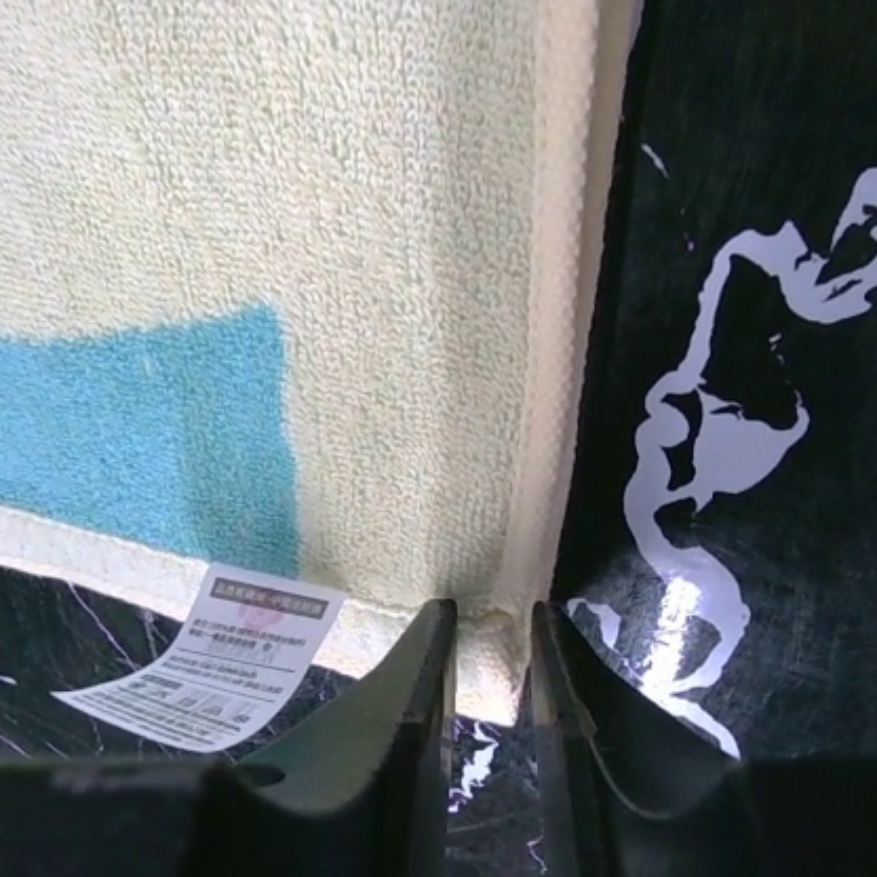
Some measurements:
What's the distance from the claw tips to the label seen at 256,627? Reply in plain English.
My estimate: 54 millimetres.
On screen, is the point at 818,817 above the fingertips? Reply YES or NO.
NO.
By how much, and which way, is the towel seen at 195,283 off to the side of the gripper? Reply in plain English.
Close to 47 millimetres to the left.
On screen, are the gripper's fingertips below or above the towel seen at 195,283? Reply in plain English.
The gripper's fingertips appear below the towel seen at 195,283 in the image.
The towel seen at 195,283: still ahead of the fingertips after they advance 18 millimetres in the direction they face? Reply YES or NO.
YES.
